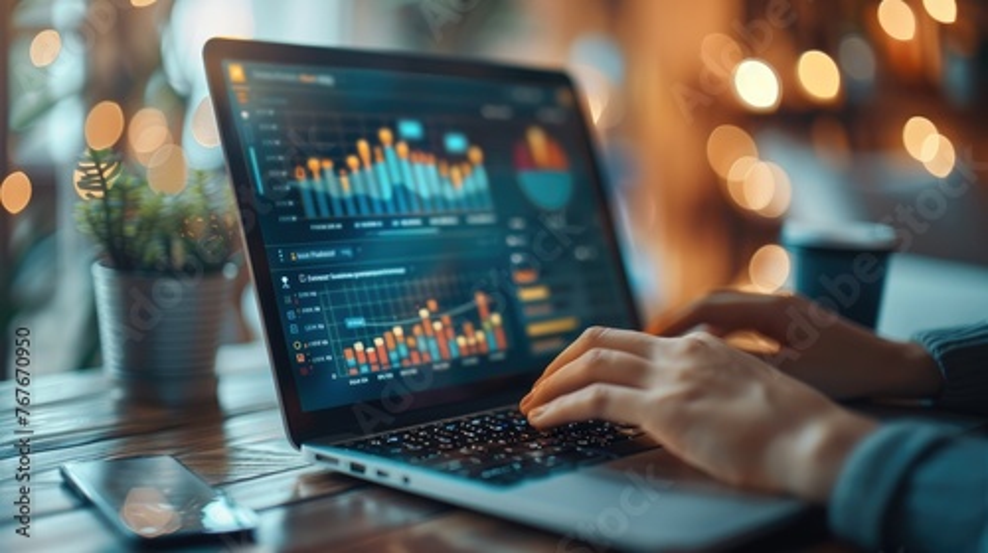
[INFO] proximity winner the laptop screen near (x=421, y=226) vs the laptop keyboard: laptop keyboard
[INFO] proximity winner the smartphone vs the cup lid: smartphone
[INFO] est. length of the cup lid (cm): 9.0
